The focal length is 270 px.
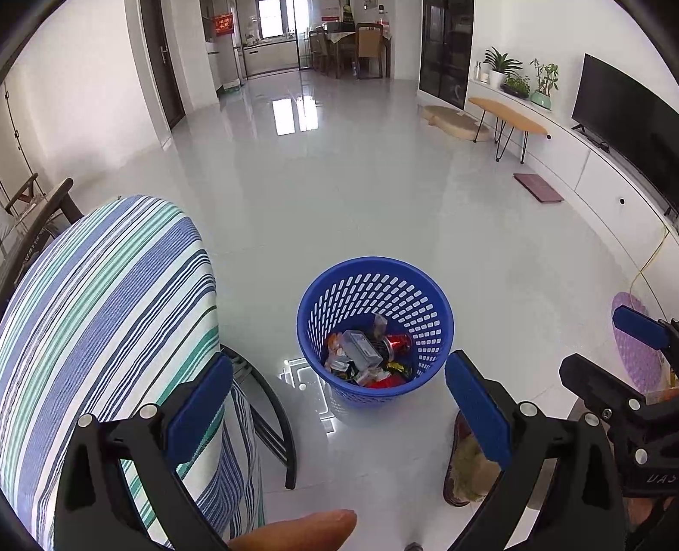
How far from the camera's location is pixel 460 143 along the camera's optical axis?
57.19 inches

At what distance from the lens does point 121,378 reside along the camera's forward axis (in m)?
0.142

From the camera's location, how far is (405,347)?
0.551 meters

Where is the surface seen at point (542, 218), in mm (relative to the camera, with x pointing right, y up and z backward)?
(972, 282, -974)

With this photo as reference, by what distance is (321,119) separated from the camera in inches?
70.00

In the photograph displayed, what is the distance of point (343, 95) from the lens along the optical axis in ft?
7.547

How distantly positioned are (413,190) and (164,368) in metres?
1.134

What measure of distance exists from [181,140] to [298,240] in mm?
1983

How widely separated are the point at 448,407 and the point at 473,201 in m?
0.888

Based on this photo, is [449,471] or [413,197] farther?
[413,197]

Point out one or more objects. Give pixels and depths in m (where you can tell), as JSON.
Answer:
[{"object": "glossy floor", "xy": [340, 189], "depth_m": 1.109}, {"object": "blue basket", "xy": [314, 336]}]

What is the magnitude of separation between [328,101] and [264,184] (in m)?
1.573

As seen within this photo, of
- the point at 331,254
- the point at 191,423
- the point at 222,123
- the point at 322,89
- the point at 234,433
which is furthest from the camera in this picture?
the point at 322,89

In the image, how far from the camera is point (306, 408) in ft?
1.809

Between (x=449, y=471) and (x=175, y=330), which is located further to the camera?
(x=449, y=471)

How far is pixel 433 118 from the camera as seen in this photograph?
1.638m

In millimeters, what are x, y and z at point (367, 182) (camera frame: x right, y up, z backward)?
(124, 420, -1141)

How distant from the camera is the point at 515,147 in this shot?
1.348 metres
